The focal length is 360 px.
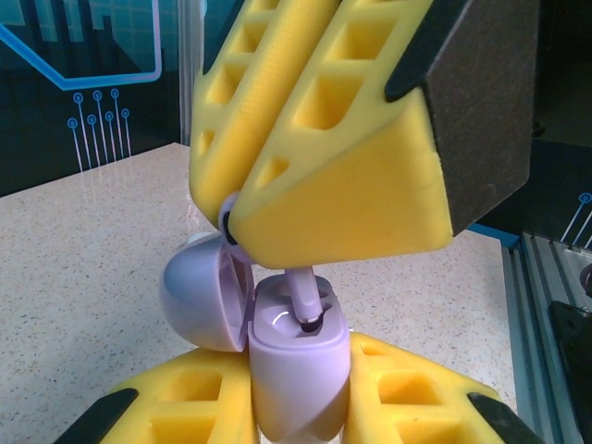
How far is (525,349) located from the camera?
1.315 ft

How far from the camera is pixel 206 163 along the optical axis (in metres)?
0.075

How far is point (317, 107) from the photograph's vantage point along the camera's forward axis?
0.063 m

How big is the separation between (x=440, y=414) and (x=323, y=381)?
0.020m

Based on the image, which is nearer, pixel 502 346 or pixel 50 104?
pixel 502 346

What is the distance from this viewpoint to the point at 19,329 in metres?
0.331

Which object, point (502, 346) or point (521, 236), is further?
point (521, 236)

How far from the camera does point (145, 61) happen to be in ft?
2.292

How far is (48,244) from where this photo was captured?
0.447 meters

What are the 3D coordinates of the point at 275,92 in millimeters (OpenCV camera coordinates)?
(-4, -28, 77)

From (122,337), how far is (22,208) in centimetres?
31.3

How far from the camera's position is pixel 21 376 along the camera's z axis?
0.958 feet

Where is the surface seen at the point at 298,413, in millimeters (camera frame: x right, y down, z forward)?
(0, 35, 65)

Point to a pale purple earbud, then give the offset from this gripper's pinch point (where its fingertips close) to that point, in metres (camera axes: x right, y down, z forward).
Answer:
(302, 297), offset (0.000, -0.020, -0.024)

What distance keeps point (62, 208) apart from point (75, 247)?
0.114 m

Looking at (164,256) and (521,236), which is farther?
(521,236)

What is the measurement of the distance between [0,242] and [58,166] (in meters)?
0.206

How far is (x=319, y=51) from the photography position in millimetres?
65

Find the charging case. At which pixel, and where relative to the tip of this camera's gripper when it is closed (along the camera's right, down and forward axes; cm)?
(298, 365), offset (-0.1, -0.9, -3.0)
